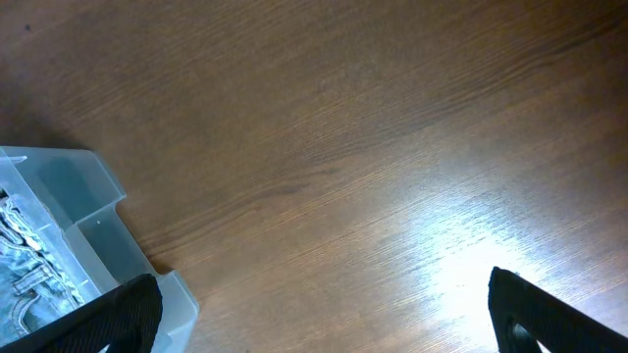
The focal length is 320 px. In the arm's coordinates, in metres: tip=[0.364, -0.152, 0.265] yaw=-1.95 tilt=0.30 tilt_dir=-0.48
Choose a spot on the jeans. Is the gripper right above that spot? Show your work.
Jeans: pixel (37, 292)
Spot straight below the gripper: (305, 174)
Gap right in the image ≈ -0.239 m
Gap up in the image ≈ -0.093 m
Image right, in the arm's axes = (cos(yaw), sin(yaw)) = (cos(-1.95), sin(-1.95)) = (-0.370, -0.929)
Image up, in the arm's axes = (-sin(yaw), cos(yaw)) = (0.929, -0.370)
Move = gap right × image right + gap up × image up = -0.239 × (-0.370, -0.929) + (-0.093) × (0.929, -0.370) = (0.002, 0.256) m
New position = tip + move = (0.364, -0.152) + (0.002, 0.256) = (0.366, 0.104) m
Length of the move = √(0.002² + 0.256²) = 0.256 m
Lined up (within 0.02 m)? 0.256 ≥ 0.02, so no
